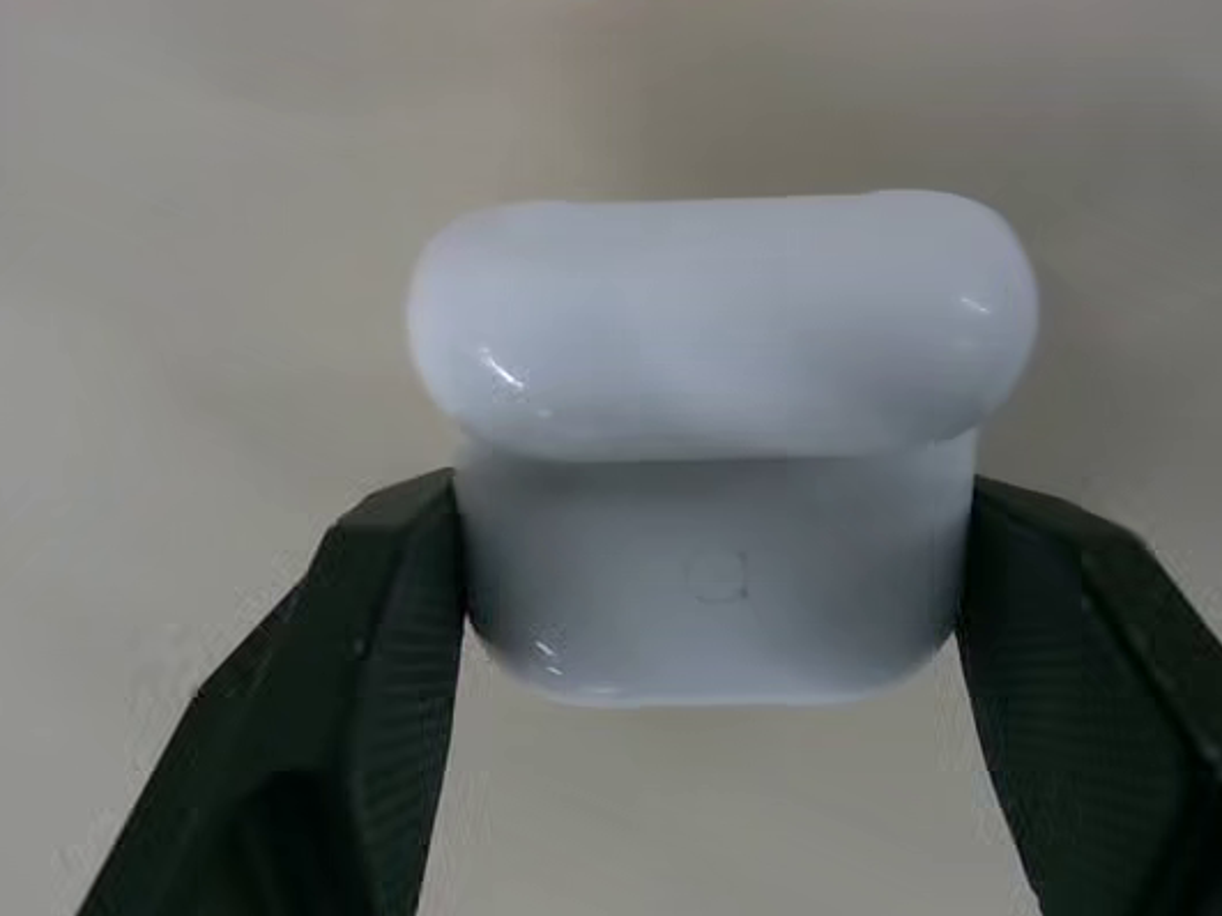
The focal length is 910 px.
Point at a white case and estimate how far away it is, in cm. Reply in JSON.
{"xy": [721, 440], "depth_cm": 7.5}
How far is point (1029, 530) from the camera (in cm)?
7.7
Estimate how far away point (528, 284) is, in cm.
7.1
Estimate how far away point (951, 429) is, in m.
0.075
